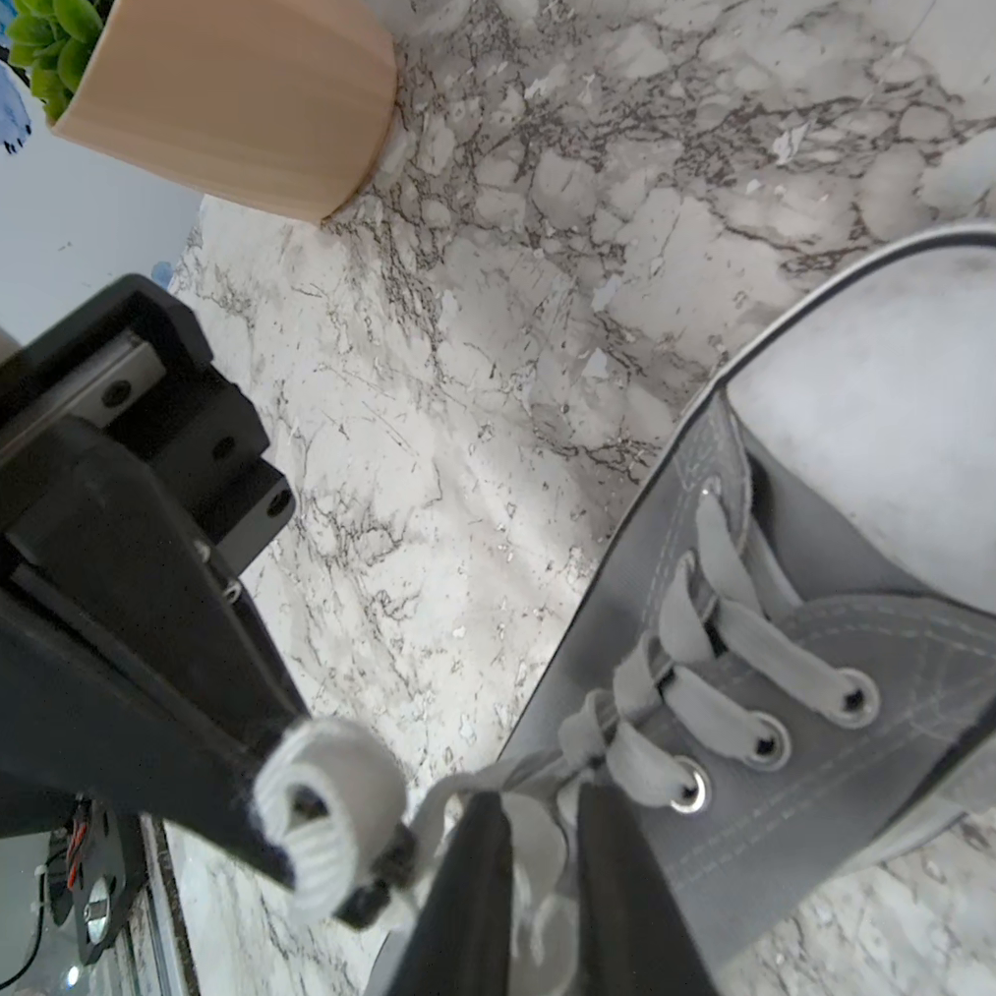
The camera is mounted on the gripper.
Q: If someone looks at a mirrored copy of this photo, which side, right or left, should they search for the shoe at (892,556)?
A: left
Q: Nudging the shoe sideways with fingers on its right side in the camera's view: toward the gripper or away from the gripper?
A: toward the gripper
